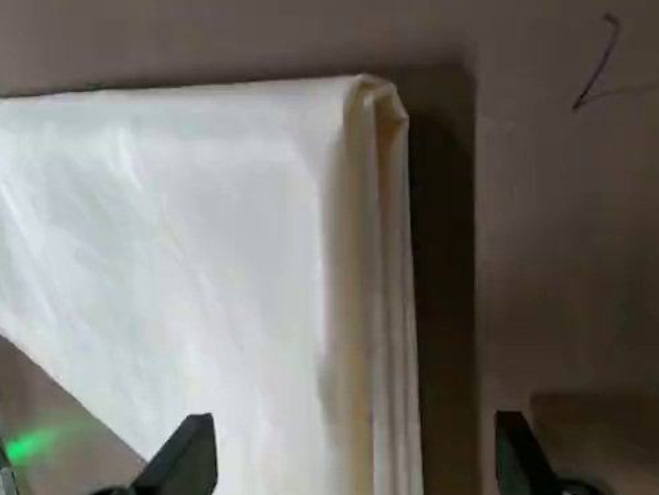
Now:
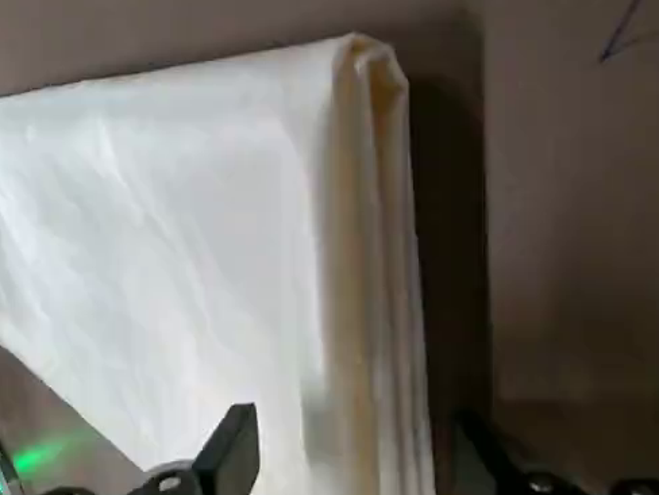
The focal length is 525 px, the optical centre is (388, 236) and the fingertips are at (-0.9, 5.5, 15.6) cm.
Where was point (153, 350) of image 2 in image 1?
[160, 344]
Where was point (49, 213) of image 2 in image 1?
[60, 210]
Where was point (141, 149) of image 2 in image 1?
[157, 158]
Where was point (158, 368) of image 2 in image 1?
[164, 361]
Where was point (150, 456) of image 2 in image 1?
[148, 444]
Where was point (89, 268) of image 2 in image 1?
[99, 265]
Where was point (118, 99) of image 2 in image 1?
[138, 110]
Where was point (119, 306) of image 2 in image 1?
[126, 301]
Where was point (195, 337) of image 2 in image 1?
[203, 333]
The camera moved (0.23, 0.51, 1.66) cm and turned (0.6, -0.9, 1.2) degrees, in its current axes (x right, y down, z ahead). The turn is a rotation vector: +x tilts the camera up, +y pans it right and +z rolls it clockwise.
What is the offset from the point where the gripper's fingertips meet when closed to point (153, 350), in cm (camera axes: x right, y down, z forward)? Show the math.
Match in image 1: (160, 344)
Lens distortion: small
With the camera's turn undone = (160, 344) rotated by (-0.6, 0.9, -1.2) degrees = (172, 354)
Parallax in x = 172 - 153 = 19 px
Pixels from centre = 172 - 388 = -216 px
Depth = (focal length * move right - pixels from centre * move ahead) / parallax = (525 * 0.23 - (-216) * 1.66) / 19 = (120.75 - (-358.56)) / 19 = 479.31 / 19 = 25.2 cm
Right of the camera = (x - centre x) * depth / focal length = (153 - 388) * 25.2 / 525 = -11.3 cm
Down from the camera = (y - centre y) * depth / focal length = (350 - 236) * 25.2 / 525 = 5.5 cm
From the fingertips = (right, down, depth) - fingertips = (-11.3, 5.5, 25.2) - (-0.9, 5.5, 15.6) = (-10.4, 0.0, 9.6) cm
If I closed now, would that point be between the fingertips? no
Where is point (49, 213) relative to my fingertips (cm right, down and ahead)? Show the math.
Match in image 1: (60, 210)
Lens distortion: small
With the camera's turn undone = (60, 210) rotated by (-0.6, 0.9, -1.2) degrees = (71, 222)
Parallax in x = 71 - 49 = 22 px
Pixels from centre = 71 - 388 = -317 px
Depth = (focal length * move right - pixels from centre * move ahead) / parallax = (525 * 0.23 - (-317) * 1.66) / 22 = (120.75 - (-526.22)) / 22 = 646.97 / 22 = 29.4 cm
Right of the camera ≈ -19.2 cm
Down from the camera ≈ -1.3 cm
From the fingertips = (right, down, depth) - fingertips = (-19.2, -1.3, 29.4) - (-0.9, 5.5, 15.6) = (-18.3, -6.8, 13.8) cm
If I closed now, would that point be between the fingertips? no
